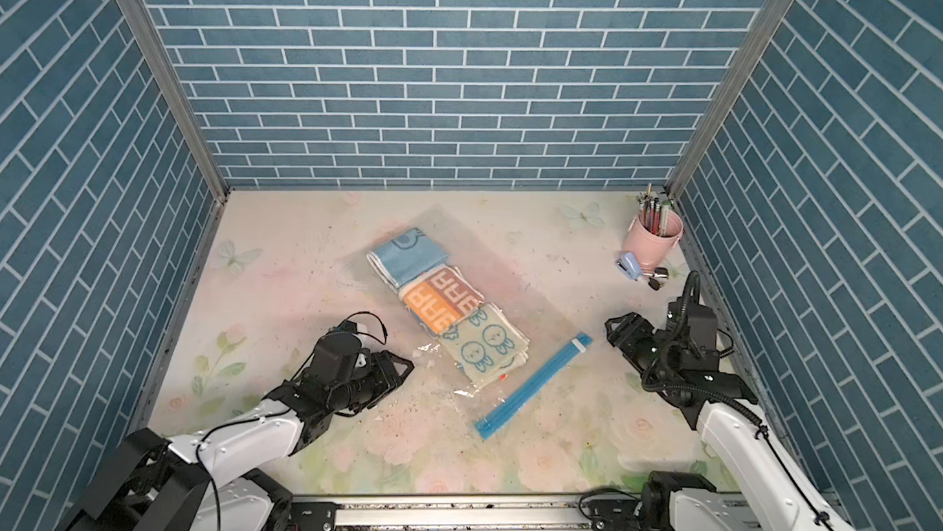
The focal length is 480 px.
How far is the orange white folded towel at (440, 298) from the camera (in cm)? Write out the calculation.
Edges: (412, 317), (468, 278)
Actual size: about 14.6 cm
Size in the image = sqrt((468 - 412)^2 + (317 - 278)^2) = 68 px
Distance from the camera = focal length * actual size / size in the image = 480 * 14.6 / 68 = 103.1 cm
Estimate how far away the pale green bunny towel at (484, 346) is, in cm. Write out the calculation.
Edges: (456, 365), (513, 326)
Actual size: about 14.2 cm
Size in the image = sqrt((513 - 456)^2 + (365 - 326)^2) = 69 px
Distance from the camera = focal length * actual size / size in the image = 480 * 14.2 / 69 = 98.8 cm
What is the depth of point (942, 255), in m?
0.62
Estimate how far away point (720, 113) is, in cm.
107.3
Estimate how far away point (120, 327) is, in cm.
86.8
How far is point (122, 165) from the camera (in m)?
0.88
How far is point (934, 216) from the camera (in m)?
0.63
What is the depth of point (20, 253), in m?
0.65
